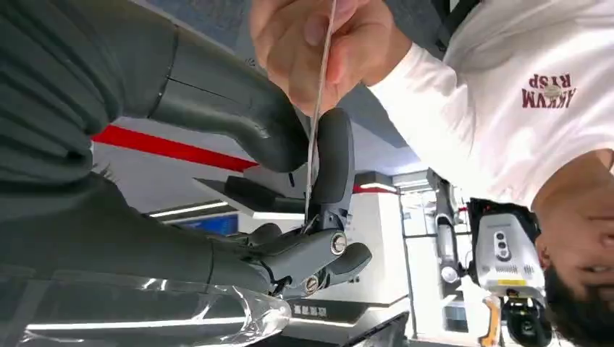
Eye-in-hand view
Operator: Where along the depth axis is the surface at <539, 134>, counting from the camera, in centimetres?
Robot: Roughly 55.1 centimetres.
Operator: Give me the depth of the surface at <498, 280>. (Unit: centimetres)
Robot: Roughly 150.5 centimetres.
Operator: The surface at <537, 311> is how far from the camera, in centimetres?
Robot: Roughly 144.4 centimetres.
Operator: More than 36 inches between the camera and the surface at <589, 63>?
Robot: Nope.
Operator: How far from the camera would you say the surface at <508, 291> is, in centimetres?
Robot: Roughly 150.8 centimetres.
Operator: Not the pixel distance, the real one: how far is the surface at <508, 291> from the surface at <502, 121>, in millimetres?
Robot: Roughly 1318 millimetres.
